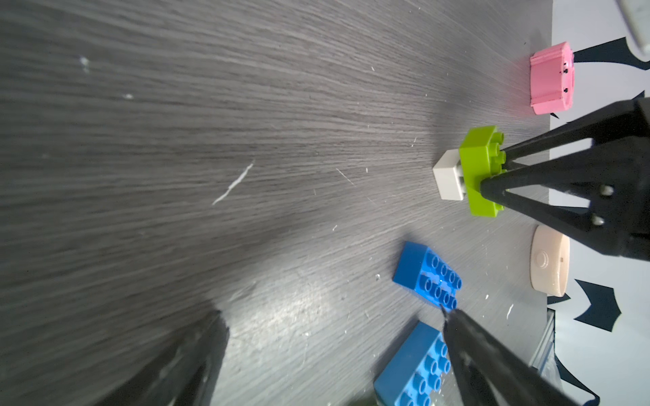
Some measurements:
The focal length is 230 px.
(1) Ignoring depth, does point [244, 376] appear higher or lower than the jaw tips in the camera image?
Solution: lower
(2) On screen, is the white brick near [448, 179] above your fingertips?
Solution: yes
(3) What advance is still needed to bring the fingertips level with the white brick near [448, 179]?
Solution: approx. 11.6 centimeters
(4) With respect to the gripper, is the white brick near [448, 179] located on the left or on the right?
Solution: right
